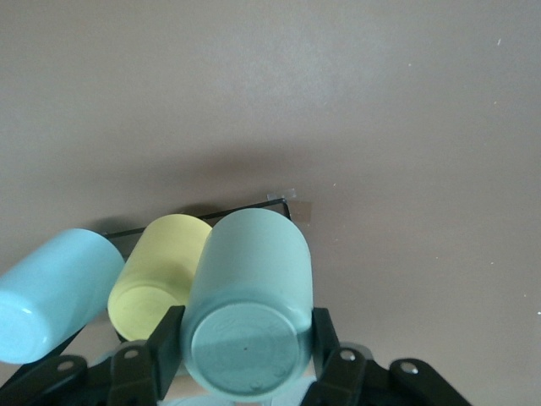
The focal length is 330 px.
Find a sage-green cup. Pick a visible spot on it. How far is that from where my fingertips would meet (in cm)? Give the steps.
Where the fingertips would meet: at (251, 323), depth: about 16.4 cm
Sage-green cup: at (248, 311), depth: about 13.3 cm
Forward = object depth - fingertip depth = 13.3 - 16.4 = -3.1 cm
Right of the fingertips: about 0.1 cm
Down from the fingertips: about -1.6 cm
Total distance = sqrt(forward^2 + right^2 + down^2) = sqrt((-3.1)^2 + 0.1^2 + (-1.6)^2) = 3.5 cm
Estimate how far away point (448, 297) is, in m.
0.389
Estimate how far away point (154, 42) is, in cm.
30.7
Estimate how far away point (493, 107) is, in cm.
33.2
